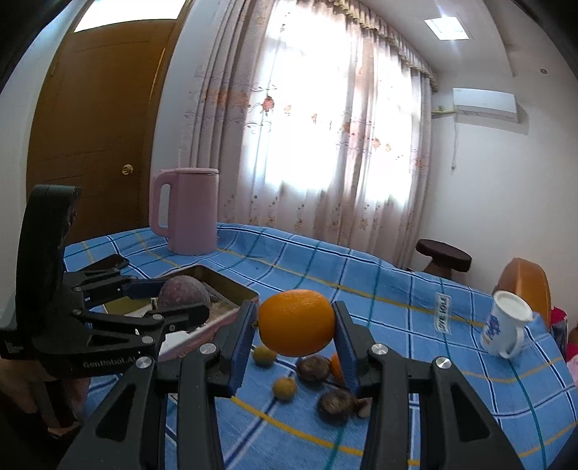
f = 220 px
What's the range from the camera to the spot at pixel (x=266, y=87)?

Roughly 1.01 m from the viewpoint.

Let me know the depth of the spot at pixel (x=255, y=73).

Roughly 0.95 m.

what is distance between the spot at pixel (x=443, y=201) and the spot at pixel (x=266, y=87)

I get 2.15 m.

